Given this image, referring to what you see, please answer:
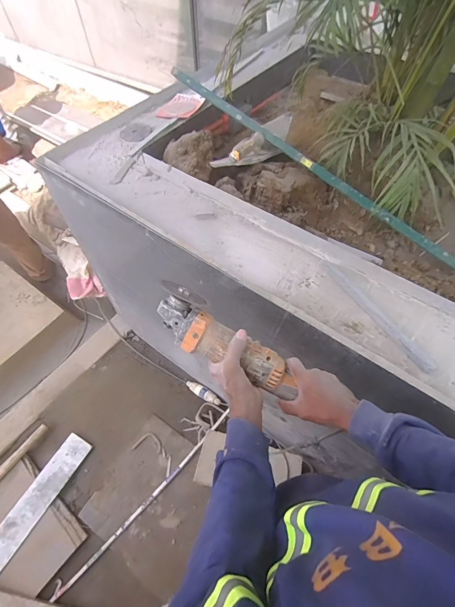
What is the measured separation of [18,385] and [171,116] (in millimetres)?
1549

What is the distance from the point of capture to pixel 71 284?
157.8cm

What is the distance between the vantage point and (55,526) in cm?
117.1

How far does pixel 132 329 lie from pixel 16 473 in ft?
2.499

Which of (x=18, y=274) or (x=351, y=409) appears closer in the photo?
(x=351, y=409)

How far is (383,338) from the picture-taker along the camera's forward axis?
62.0 cm

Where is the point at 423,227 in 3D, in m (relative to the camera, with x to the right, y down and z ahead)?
(0.580, -0.224, 0.913)

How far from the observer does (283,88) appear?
129.9 cm

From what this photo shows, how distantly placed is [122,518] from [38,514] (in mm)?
318

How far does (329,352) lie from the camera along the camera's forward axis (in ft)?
2.072

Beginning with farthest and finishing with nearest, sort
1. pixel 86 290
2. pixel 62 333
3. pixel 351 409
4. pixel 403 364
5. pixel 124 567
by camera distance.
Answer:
pixel 62 333
pixel 86 290
pixel 124 567
pixel 403 364
pixel 351 409

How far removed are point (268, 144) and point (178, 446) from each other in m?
1.208

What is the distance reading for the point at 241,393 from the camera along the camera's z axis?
474mm

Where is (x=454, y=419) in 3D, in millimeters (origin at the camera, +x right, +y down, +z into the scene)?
(387, 198, 527)

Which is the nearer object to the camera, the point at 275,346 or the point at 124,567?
the point at 275,346

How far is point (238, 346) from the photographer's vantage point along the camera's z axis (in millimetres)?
500

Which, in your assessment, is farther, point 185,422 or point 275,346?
point 185,422

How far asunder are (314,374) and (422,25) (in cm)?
93.8

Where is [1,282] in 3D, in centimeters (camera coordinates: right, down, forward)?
(-132.5, -12.2, 180.8)

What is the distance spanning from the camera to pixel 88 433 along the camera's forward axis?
1.377 meters

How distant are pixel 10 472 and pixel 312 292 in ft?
4.583

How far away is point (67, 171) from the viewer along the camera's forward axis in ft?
2.850

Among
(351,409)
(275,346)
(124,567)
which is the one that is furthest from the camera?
(124,567)
